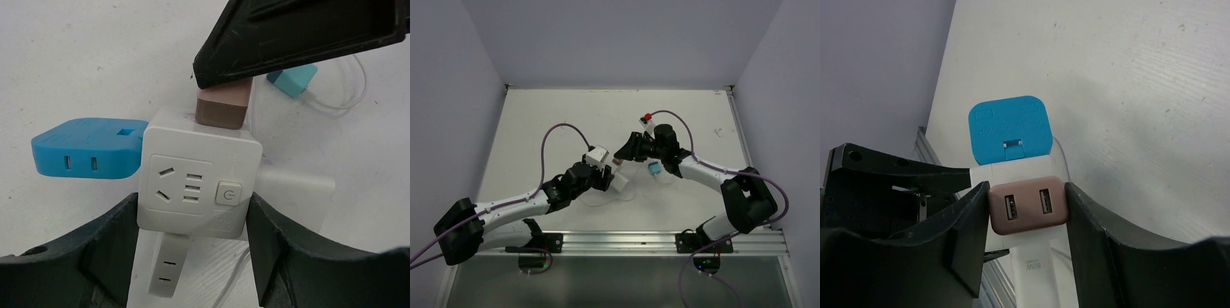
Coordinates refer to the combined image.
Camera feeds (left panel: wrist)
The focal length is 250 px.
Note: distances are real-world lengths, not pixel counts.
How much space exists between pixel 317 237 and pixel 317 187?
0.07 meters

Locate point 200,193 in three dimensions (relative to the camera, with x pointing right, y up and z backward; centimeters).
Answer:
(-0.5, -1.9, -12.8)

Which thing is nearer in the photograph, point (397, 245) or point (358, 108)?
point (397, 245)

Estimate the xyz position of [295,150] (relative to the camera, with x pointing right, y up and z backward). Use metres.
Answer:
(0.099, 0.006, -0.286)

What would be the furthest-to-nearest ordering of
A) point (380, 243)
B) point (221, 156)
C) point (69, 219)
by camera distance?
point (380, 243), point (69, 219), point (221, 156)

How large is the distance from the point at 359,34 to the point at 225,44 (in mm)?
53

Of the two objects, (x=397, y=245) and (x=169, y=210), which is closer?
(x=169, y=210)

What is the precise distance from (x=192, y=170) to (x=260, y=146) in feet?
0.12

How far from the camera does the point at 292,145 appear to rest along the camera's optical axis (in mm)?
288

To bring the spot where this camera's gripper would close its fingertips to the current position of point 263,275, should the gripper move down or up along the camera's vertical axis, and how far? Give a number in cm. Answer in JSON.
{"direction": "down", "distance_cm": 2.6}

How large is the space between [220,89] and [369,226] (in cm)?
25.3

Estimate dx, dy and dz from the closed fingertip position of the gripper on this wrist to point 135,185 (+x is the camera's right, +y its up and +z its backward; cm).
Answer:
(-6.5, -0.5, -10.2)

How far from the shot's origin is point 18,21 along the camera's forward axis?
0.930ft

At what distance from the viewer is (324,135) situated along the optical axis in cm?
29.8

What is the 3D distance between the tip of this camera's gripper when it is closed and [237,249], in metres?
0.12

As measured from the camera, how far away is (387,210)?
0.28 metres

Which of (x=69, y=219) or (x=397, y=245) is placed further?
(x=397, y=245)

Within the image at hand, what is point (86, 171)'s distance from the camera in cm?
12.5

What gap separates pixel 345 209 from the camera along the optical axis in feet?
0.90

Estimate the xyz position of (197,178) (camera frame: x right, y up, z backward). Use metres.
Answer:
(-0.006, -0.011, -0.127)

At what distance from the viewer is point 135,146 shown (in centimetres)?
13.1

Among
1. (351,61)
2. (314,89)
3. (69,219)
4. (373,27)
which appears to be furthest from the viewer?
(351,61)

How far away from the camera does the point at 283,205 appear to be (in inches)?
6.01

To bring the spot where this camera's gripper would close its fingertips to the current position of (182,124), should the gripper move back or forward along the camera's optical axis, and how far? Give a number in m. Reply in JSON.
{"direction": "back", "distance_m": 0.021}

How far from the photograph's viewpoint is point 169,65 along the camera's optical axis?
0.965 feet

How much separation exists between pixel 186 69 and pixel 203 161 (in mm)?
204

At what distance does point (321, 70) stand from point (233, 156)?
267 millimetres
